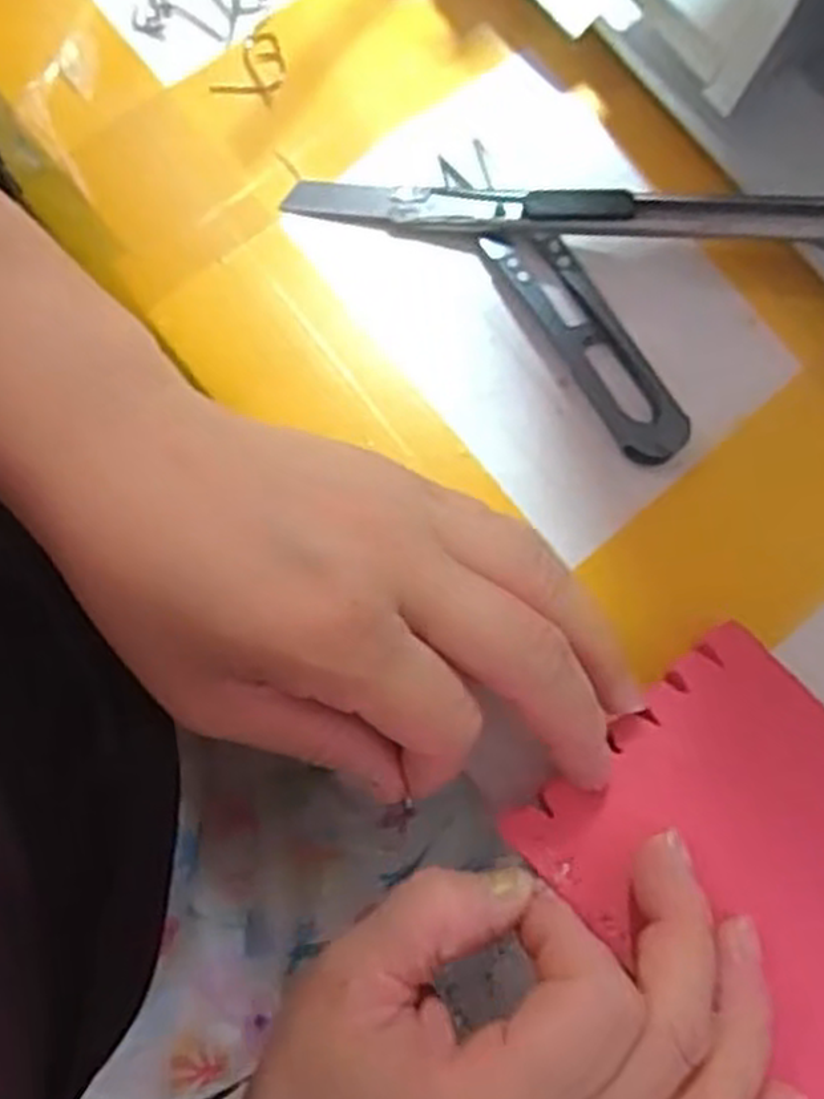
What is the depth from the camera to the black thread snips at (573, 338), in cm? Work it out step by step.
Edge pixels: (510, 234), (670, 462)
Actual span parallel to the image plane ~ 7.5 cm
Span in pixels = sqrt((670 - 510)**2 + (462 - 234)**2) = 279 px
Focal length ~ 1010 px
Distance from the camera = focal length * actual span / span in pixels = 1010 * 7.5 / 279 = 27.2 cm
